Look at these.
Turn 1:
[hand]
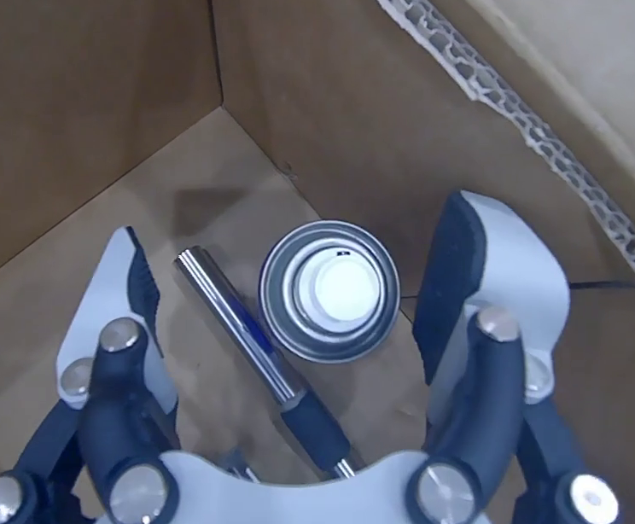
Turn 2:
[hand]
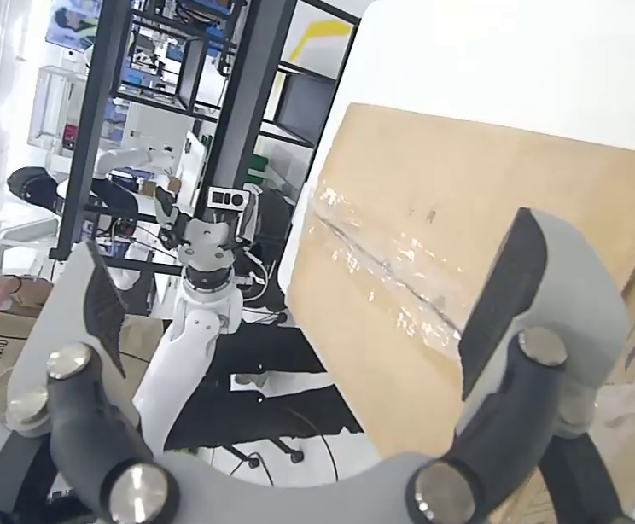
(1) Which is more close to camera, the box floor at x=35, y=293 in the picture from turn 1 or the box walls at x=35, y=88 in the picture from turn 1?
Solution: the box walls
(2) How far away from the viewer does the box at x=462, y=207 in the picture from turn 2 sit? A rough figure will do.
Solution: 27 cm
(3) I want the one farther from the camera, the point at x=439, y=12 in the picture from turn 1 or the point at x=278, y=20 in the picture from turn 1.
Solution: the point at x=278, y=20 in the picture from turn 1
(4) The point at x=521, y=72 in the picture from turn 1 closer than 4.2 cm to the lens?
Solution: no
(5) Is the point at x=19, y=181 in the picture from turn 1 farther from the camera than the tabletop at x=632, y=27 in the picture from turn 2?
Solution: no
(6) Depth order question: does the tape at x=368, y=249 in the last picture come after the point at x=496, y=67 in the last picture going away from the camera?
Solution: no
